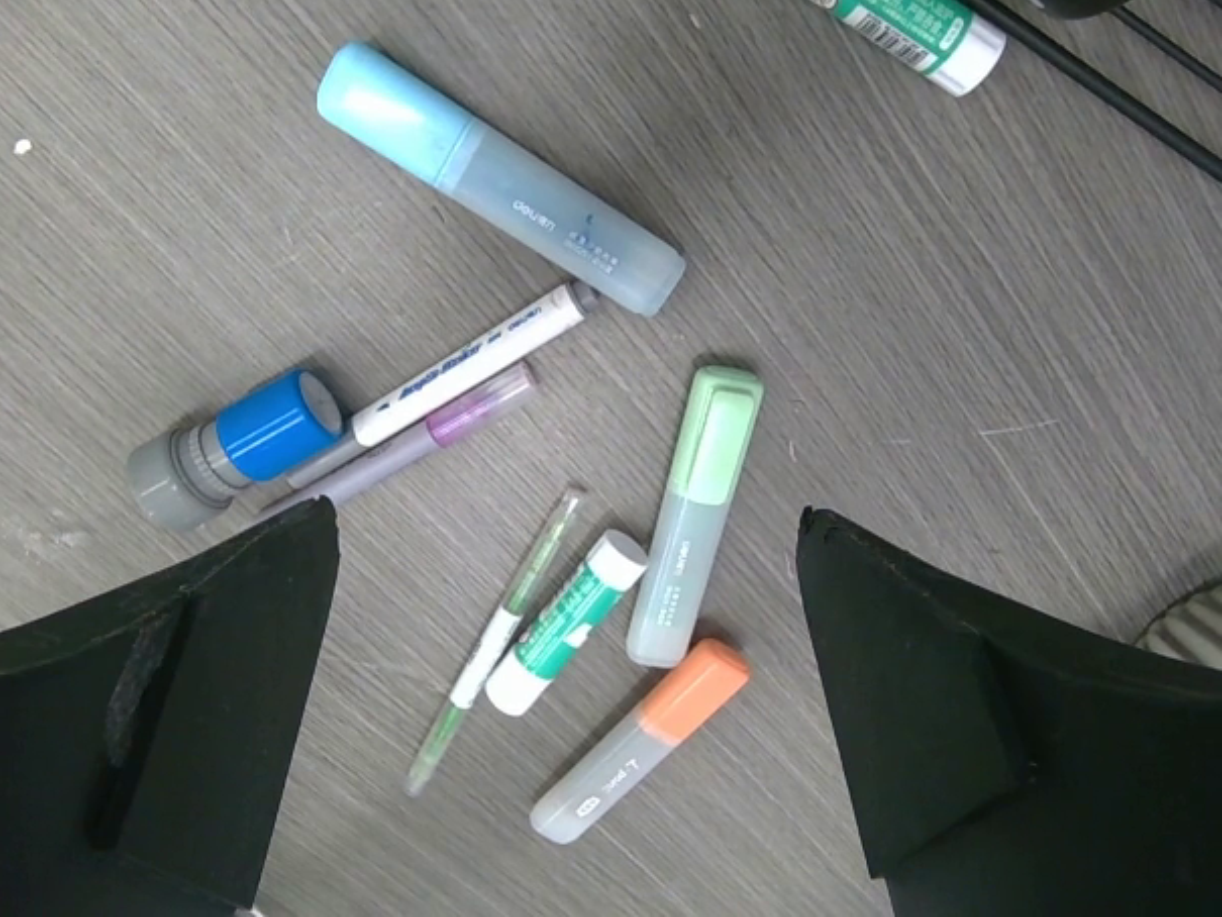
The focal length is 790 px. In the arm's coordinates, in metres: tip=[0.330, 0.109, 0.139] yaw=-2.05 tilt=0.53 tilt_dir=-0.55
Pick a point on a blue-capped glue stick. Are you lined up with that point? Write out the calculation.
Blue-capped glue stick: pixel (186, 473)
Where the gripper would land: (554, 360)
Offset right in the image ≈ -0.116 m
Offset up in the image ≈ -0.030 m
Image right, in the arm's axes = (cos(yaw), sin(yaw)) = (cos(-2.05), sin(-2.05)) = (-0.461, -0.887)
Image up, in the arm's axes = (-sin(yaw), cos(yaw)) = (0.887, -0.461)
Move = offset right × image right + offset up × image up = -0.116 × (-0.461, -0.887) + (-0.030) × (0.887, -0.461) = (0.027, 0.117) m
New position = tip + move = (0.330, 0.109) + (0.027, 0.117) = (0.357, 0.226) m
Length of the move = √(0.027² + 0.117²) = 0.120 m
Lined up (within 0.02 m)? 0.120 ≥ 0.02, so no
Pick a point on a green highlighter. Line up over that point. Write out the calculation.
Green highlighter: pixel (726, 396)
Where the gripper would land: (554, 360)
Offset right in the image ≈ 0.056 m
Offset up in the image ≈ -0.008 m
Image right, in the arm's axes = (cos(yaw), sin(yaw)) = (cos(-2.05), sin(-2.05)) = (-0.461, -0.887)
Image up, in the arm's axes = (-sin(yaw), cos(yaw)) = (0.887, -0.461)
Move = offset right × image right + offset up × image up = 0.056 × (-0.461, -0.887) + (-0.008) × (0.887, -0.461) = (-0.033, -0.046) m
New position = tip + move = (0.330, 0.109) + (-0.033, -0.046) = (0.297, 0.063) m
Length of the move = √((-0.033)² + (-0.046)²) = 0.057 m
Lined up before moving (within 0.02 m)? 0.057 ≥ 0.02, so no
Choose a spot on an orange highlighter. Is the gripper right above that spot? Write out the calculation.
Orange highlighter: pixel (711, 673)
Where the gripper would land: (554, 360)
Offset right in the image ≈ 0.059 m
Offset up in the image ≈ -0.118 m
Image right, in the arm's axes = (cos(yaw), sin(yaw)) = (cos(-2.05), sin(-2.05)) = (-0.461, -0.887)
Image up, in the arm's axes = (-sin(yaw), cos(yaw)) = (0.887, -0.461)
Move = offset right × image right + offset up × image up = 0.059 × (-0.461, -0.887) + (-0.118) × (0.887, -0.461) = (-0.132, 0.002) m
New position = tip + move = (0.330, 0.109) + (-0.132, 0.002) = (0.198, 0.111) m
Length of the move = √((-0.132)² + 0.002²) = 0.132 m
Lined up (within 0.02 m)? 0.132 ≥ 0.02, so no
